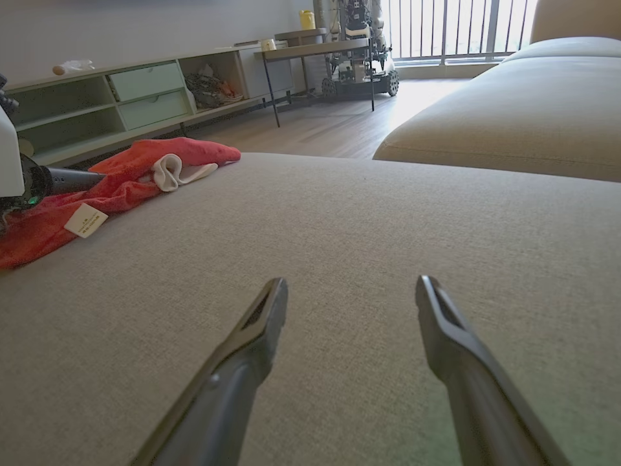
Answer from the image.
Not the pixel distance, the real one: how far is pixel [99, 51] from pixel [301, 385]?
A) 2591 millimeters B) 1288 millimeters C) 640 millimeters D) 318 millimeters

A) 2591 millimeters

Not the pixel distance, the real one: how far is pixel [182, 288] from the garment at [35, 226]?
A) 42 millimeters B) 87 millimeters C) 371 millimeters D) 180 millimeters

D) 180 millimeters

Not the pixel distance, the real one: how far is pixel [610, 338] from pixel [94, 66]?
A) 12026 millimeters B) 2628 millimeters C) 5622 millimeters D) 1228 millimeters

B) 2628 millimeters

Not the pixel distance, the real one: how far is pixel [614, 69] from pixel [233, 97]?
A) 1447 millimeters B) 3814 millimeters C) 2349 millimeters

C) 2349 millimeters

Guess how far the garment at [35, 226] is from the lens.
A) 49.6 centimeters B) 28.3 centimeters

B) 28.3 centimeters

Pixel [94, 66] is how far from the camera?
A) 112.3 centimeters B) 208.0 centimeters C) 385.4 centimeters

B) 208.0 centimeters

